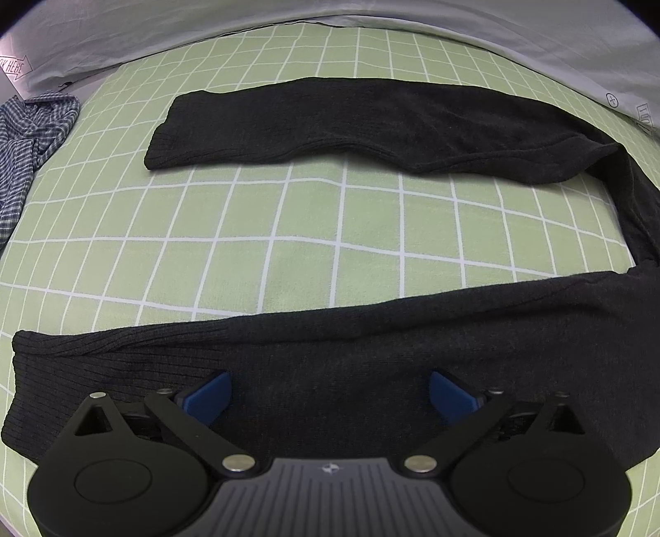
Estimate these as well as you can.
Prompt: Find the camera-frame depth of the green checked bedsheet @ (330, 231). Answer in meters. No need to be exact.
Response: About 0.18m from the camera.

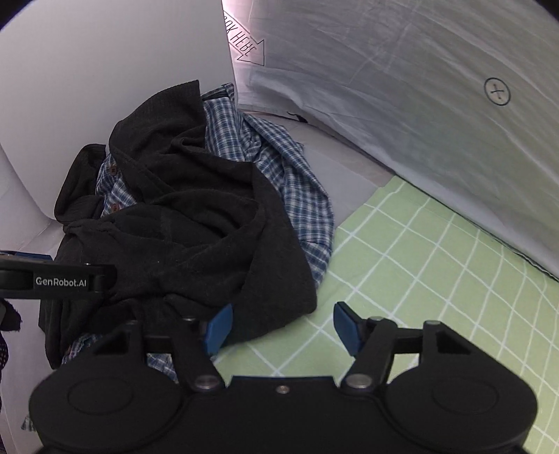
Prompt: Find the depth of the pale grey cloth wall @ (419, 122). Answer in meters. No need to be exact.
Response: About 0.25m from the camera.

